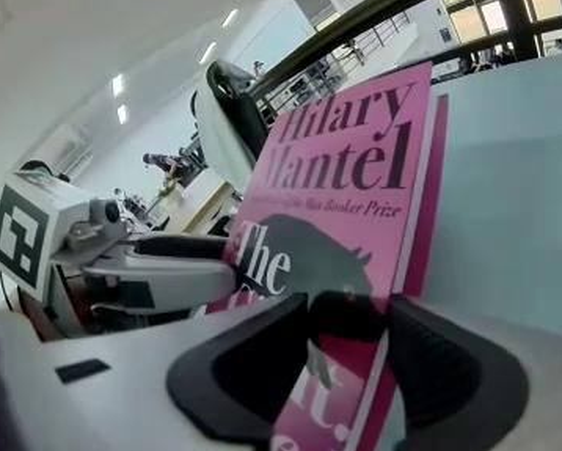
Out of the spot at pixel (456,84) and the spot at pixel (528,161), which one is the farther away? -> the spot at pixel (456,84)
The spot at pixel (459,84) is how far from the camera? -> around 362 millimetres
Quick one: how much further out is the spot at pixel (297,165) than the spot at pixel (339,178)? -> around 26 millimetres
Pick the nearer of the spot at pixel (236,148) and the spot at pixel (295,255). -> the spot at pixel (295,255)
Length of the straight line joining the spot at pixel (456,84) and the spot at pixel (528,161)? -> around 330 millimetres
